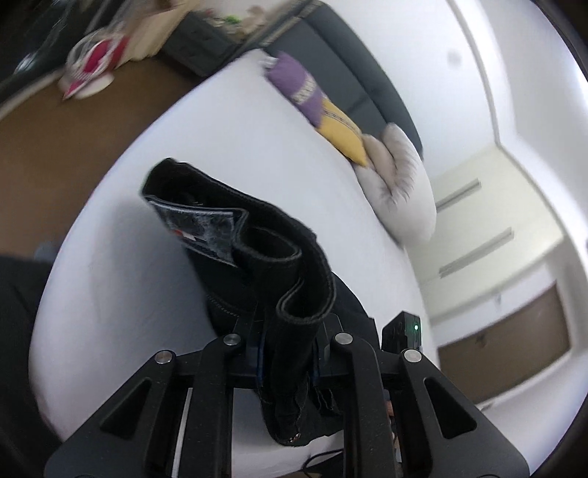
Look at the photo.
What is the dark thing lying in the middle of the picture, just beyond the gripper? It is a crumpled piece of dark clothing that looks like a pair of jeans.
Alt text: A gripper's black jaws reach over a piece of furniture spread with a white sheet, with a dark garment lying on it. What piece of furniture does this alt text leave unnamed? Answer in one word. Bed
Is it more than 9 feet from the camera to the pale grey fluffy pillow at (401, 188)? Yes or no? no
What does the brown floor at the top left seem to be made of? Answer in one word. Wood
